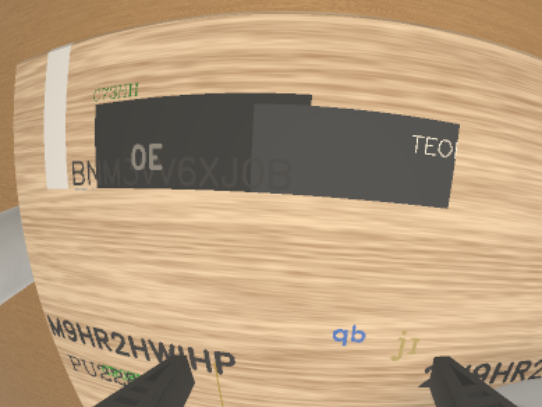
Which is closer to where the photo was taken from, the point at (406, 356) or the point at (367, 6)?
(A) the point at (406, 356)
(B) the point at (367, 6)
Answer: (A)
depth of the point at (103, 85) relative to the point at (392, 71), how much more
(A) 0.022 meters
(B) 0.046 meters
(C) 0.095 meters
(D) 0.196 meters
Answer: (A)
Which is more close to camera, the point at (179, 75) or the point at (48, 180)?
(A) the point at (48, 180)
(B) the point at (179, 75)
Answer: (B)
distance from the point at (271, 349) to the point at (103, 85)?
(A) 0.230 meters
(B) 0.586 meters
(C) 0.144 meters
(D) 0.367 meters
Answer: (C)
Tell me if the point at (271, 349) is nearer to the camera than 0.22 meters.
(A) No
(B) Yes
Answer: (B)
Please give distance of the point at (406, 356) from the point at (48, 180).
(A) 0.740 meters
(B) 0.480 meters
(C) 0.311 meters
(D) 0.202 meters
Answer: (D)
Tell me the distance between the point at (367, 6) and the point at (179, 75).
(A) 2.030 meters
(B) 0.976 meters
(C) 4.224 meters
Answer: (B)
